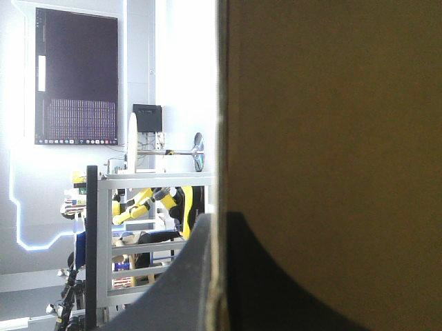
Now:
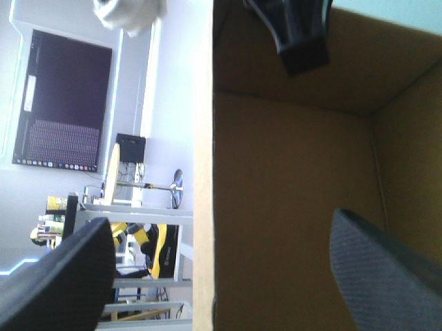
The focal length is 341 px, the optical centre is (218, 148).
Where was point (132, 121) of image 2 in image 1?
[146, 91]
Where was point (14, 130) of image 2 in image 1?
[32, 111]
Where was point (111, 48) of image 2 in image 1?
[116, 18]
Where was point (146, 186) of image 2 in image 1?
[167, 153]
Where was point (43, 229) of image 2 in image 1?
[70, 203]
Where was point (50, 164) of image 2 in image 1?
[71, 141]
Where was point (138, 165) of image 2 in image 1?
[157, 134]
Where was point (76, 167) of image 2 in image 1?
[97, 142]
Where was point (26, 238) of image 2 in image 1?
[56, 213]
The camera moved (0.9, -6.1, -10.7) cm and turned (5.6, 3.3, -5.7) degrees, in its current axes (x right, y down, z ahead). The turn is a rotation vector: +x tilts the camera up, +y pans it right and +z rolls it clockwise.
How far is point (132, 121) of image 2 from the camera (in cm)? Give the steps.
In image 1: (146, 91)
Lens distortion: small
Without the rotation = (146, 91) rotated by (-5.6, -3.3, 5.7) degrees = (131, 116)
Disparity in y = 116 - 121 = -5 px, too small to triangulate
Estimated depth ~ 502.7 cm
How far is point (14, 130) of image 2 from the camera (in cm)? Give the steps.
In image 1: (32, 111)
Lens distortion: small
Without the rotation = (32, 111) rotated by (-5.6, -3.3, 5.7) degrees = (11, 124)
Disparity in y = 124 - 130 = -6 px, too small to triangulate
Estimated depth ~ 447.7 cm
